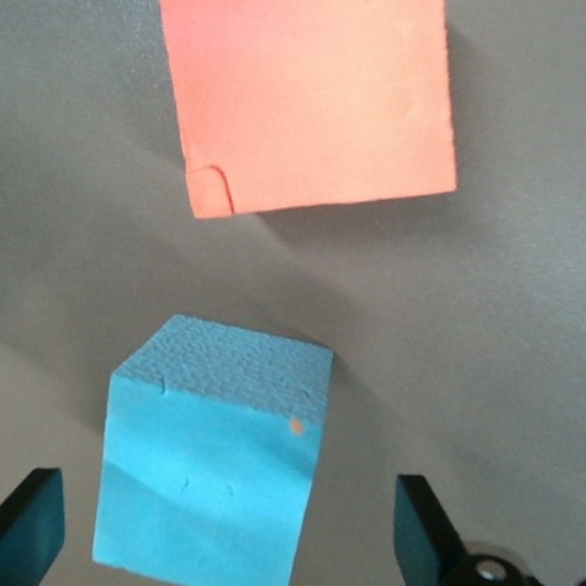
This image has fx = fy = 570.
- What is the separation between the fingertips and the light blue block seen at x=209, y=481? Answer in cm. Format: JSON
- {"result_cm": 1.7}
